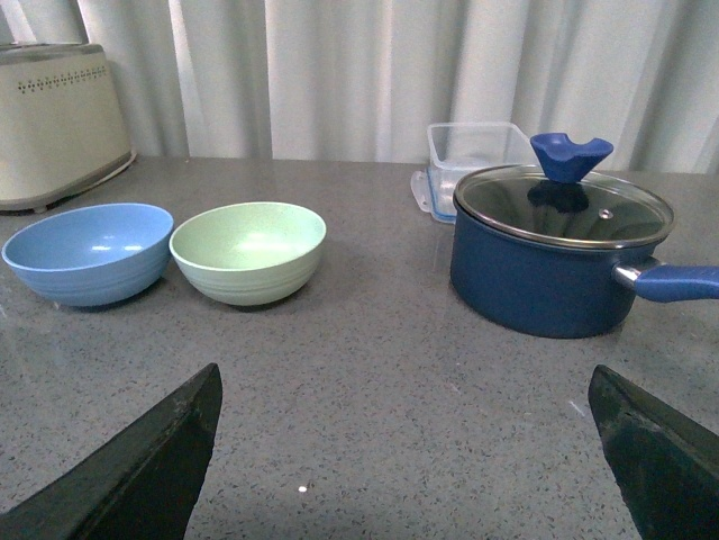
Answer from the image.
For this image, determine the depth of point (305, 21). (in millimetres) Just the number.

662

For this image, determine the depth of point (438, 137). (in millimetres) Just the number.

710

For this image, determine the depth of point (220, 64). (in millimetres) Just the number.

690

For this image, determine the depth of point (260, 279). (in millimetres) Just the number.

344

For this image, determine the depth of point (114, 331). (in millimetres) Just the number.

360

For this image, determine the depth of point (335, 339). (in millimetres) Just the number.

351

